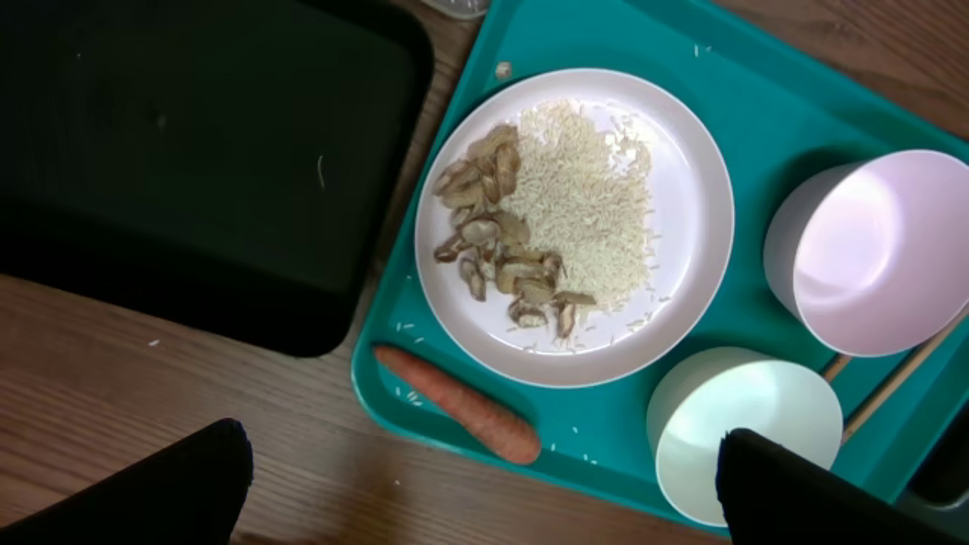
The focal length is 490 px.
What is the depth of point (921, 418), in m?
0.360
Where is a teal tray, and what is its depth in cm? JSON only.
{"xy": [795, 121], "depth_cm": 29.6}
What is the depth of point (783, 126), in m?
0.296
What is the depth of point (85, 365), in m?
0.299
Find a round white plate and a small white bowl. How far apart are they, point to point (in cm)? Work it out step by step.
Round white plate: at (621, 341), depth ≈ 32.1 cm
Small white bowl: at (866, 247), depth ≈ 31.9 cm
Offset across the image ≈ 17.2 cm
Depth offset = 32.1 - 31.9 = 0.2 cm
Total distance = √(offset across the image² + depth offset²) = √(17.2² + 0.2²) = 17.2 cm
